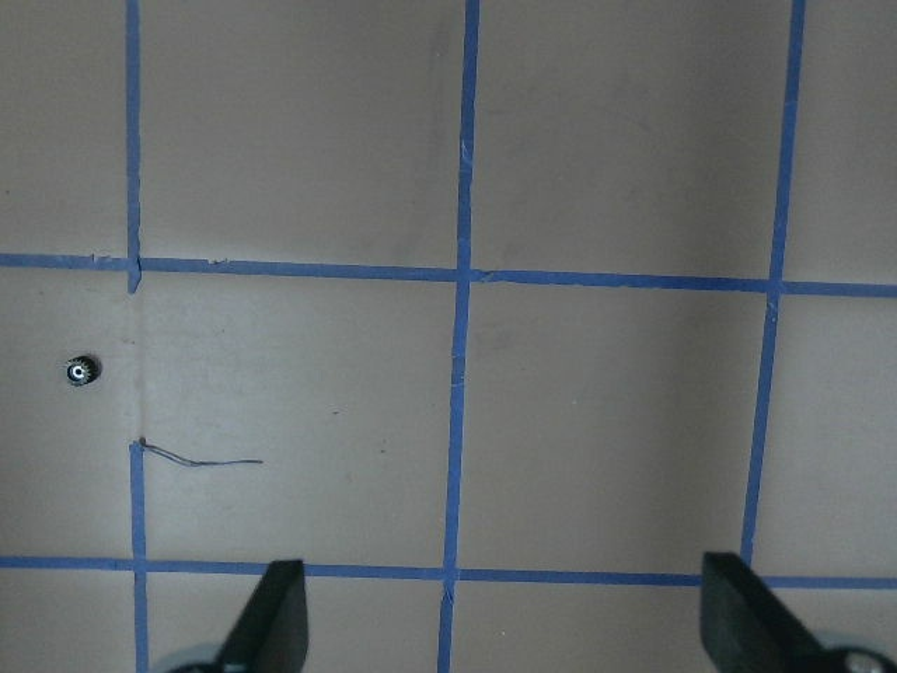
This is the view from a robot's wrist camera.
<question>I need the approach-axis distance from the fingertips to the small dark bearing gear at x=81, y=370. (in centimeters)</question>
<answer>About 33.1 cm along the axis.</answer>
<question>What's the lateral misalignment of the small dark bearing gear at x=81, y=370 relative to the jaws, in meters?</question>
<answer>Best guess: 0.292 m left.</answer>
